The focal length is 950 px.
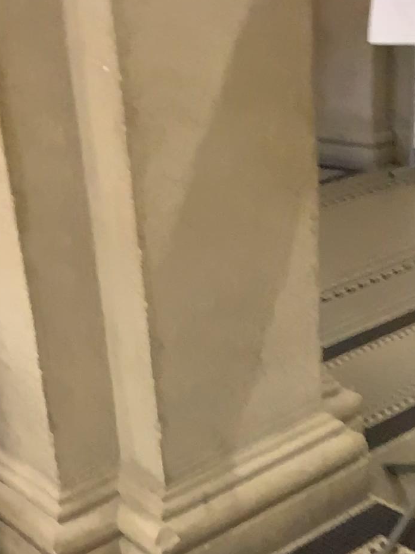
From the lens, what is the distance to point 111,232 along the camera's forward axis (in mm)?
2089

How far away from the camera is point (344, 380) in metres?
3.38

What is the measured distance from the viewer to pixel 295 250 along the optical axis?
2.33 m

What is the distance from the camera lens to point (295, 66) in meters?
2.22

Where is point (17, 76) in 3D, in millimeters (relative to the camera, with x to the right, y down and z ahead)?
(-382, -401, 1976)

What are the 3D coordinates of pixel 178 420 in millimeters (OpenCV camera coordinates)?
(-67, 334, 2201)

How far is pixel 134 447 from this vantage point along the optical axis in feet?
7.27

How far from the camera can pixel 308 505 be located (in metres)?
2.46

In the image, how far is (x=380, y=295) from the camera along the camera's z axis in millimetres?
4200

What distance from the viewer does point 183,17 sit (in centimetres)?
200

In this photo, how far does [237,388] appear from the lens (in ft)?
7.57

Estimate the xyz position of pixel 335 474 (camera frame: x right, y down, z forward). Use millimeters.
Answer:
(344, 528, 2519)
